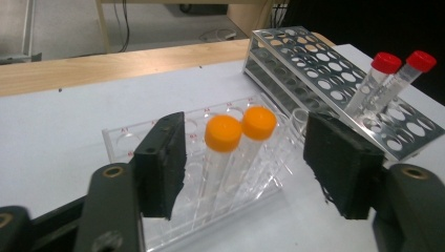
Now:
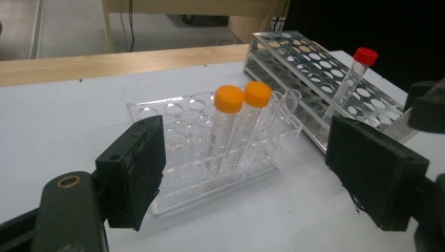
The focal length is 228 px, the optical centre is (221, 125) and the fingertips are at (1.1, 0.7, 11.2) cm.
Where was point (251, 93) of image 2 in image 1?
[251, 124]
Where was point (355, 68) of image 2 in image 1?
[374, 76]
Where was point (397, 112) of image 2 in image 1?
[419, 124]
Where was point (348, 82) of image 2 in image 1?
[364, 89]
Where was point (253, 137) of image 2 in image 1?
[255, 161]
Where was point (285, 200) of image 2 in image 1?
[291, 229]
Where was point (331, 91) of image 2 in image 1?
[341, 99]
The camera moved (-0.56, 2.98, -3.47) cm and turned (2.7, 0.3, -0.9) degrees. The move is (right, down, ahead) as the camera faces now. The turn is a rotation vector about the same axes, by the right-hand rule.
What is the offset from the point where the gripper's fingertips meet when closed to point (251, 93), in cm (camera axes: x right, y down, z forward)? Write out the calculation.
Match in image 1: (251, 124)
Lens distortion: small
Without the rotation = (251, 124) rotated by (-2.7, -0.3, 0.9) degrees = (250, 135)
Shift in y = 135 − 93 = 42 px
Pixels from centre = 135 − 125 = 10 px
Depth = (focal length × move down − pixels from centre × move ahead) / shift = (228 × 2.98 − 10 × (-3.47)) / 42 = (679.44 − (-34.7)) / 42 = 714.14 / 42 = 17.0 cm
Right of the camera = (x − centre x) × depth / focal length = (251 − 221) × 17.0 / 228 = 2.2 cm
Down from the camera = (y − centre y) × depth / focal length = (93 − 125) × 17.0 / 228 = -2.4 cm
Offset = (right, down, depth) − fingertips = (2.2, -2.4, 17.0) − (1.1, 0.7, 11.2) = (1.1, -3.1, 5.8) cm
Between the fingers? no
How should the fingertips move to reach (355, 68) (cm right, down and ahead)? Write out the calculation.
Match in image 1: (374, 76)
Lens distortion: small
Without the rotation = (374, 76) rotated by (-2.7, -0.3, 0.9) degrees = (372, 90)
Shift in y = 90 − 68 = 22 px
Pixels from centre = 90 − 125 = -35 px
Depth = (focal length × move down − pixels from centre × move ahead) / shift = (228 × 2.98 − (-35) × (-3.47)) / 22 = (679.44 − 121.45) / 22 = 557.99 / 22 = 25.4 cm
Right of the camera ≈ 15.1 cm
Down from the camera ≈ -6.4 cm
Offset = (right, down, depth) − fingertips = (15.1, -6.4, 25.4) − (1.1, 0.7, 11.2) = (14.0, -7.1, 14.2) cm
Between the fingers? no
